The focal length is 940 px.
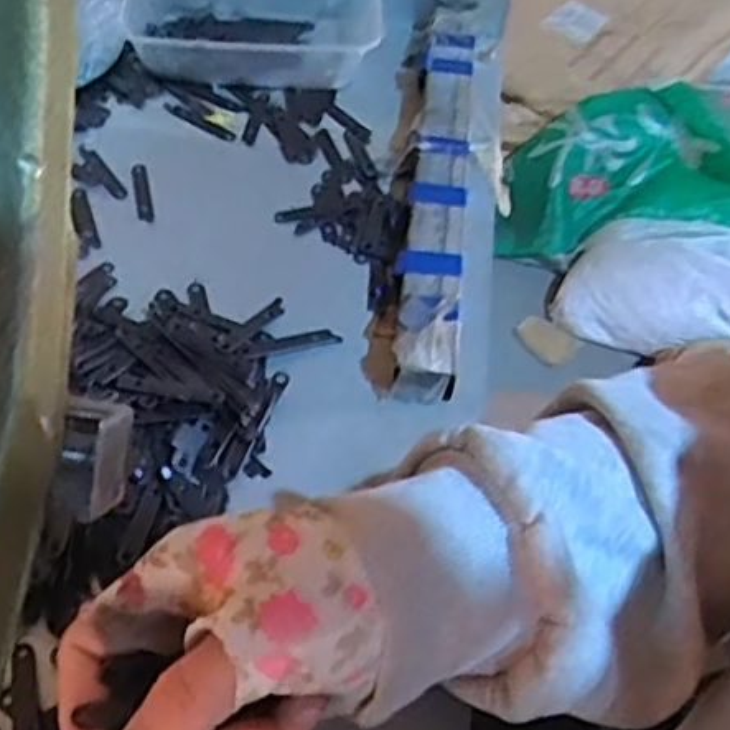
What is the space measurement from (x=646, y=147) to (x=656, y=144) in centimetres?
1.9

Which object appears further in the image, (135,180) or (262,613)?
(135,180)

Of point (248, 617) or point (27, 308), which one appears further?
point (248, 617)

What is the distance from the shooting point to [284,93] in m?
0.592

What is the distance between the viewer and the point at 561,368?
166.0 cm

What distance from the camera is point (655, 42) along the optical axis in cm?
188.7

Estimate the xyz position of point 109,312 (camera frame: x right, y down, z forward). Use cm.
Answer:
(-12.5, -2.5, 45.4)

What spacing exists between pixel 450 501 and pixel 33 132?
0.184 metres

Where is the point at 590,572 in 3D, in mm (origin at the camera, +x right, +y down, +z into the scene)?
(75, 70, 313)

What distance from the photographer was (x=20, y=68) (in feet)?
0.472

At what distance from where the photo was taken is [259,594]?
256 millimetres

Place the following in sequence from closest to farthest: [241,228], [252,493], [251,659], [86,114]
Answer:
[251,659]
[252,493]
[241,228]
[86,114]

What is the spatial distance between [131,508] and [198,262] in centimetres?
15.3

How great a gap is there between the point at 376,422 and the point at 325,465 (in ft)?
0.114

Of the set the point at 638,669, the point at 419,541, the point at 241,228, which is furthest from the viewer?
the point at 241,228

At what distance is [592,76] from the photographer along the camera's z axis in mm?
1833

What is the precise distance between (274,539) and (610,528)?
11.2 centimetres

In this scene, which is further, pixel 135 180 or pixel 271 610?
pixel 135 180

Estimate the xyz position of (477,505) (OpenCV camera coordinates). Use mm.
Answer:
(35, 44, 293)

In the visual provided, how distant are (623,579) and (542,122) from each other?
5.517 feet

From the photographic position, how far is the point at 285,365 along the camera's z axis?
44.5 centimetres

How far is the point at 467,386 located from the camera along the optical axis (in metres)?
0.444

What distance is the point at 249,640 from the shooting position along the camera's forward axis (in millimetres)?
248
